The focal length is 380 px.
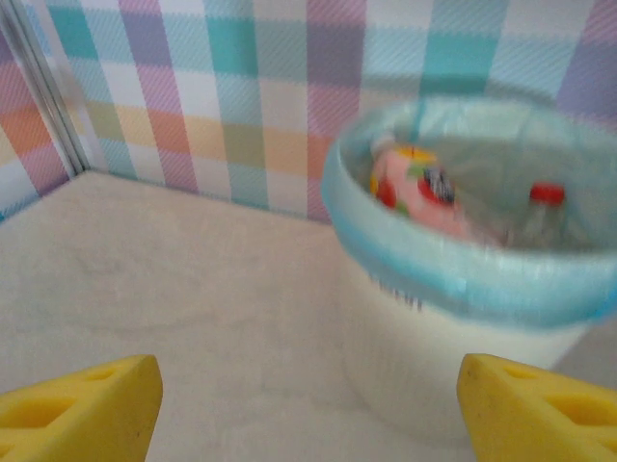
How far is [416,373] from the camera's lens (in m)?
0.348

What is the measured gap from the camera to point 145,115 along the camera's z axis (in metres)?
0.777

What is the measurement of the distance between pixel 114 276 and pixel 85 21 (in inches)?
18.73

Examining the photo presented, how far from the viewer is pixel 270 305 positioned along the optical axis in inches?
22.63

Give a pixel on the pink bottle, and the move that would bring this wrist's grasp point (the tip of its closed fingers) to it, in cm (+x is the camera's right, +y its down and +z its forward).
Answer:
[415,188], offset (9.2, -7.2, 22.5)

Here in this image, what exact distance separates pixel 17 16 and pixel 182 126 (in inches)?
14.64

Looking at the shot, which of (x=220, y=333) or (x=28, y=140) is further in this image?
(x=28, y=140)

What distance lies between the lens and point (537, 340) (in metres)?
0.262

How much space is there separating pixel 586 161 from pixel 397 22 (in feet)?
0.976

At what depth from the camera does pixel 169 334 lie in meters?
0.535

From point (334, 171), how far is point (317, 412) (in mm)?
297

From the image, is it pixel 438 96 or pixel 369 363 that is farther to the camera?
pixel 438 96

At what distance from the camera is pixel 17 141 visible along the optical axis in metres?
0.800

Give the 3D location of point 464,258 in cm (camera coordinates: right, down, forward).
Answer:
(9.7, 1.6, 22.8)

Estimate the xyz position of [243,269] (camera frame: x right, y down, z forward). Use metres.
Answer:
(-0.101, 0.063, 0.634)

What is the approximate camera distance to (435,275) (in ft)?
0.801

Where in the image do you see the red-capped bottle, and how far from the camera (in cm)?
(545,207), 38.7 cm

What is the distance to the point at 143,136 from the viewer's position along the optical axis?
2.668ft

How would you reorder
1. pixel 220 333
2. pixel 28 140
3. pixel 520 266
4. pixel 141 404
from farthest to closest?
pixel 28 140
pixel 220 333
pixel 520 266
pixel 141 404
